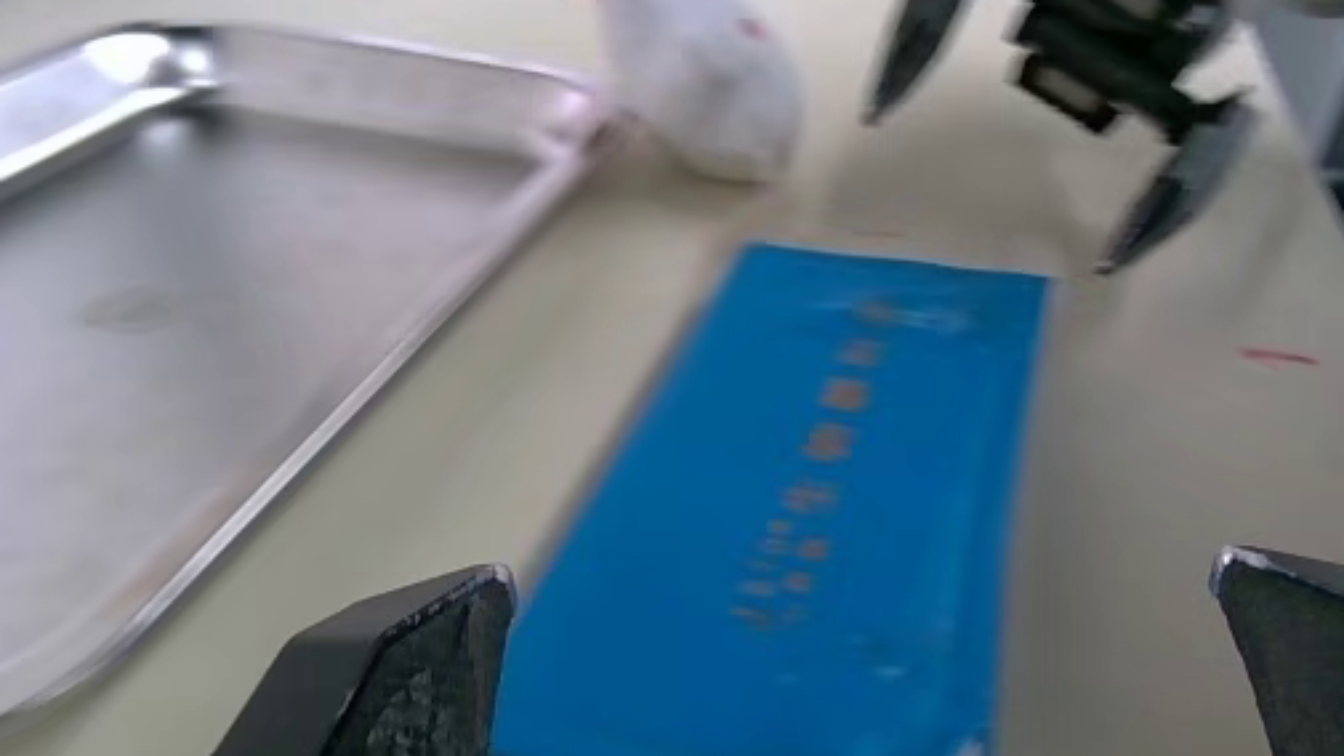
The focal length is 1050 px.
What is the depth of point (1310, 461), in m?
0.253
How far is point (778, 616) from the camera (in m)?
0.183
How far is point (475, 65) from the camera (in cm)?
37.2
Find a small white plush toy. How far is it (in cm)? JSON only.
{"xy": [703, 73], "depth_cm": 31.2}
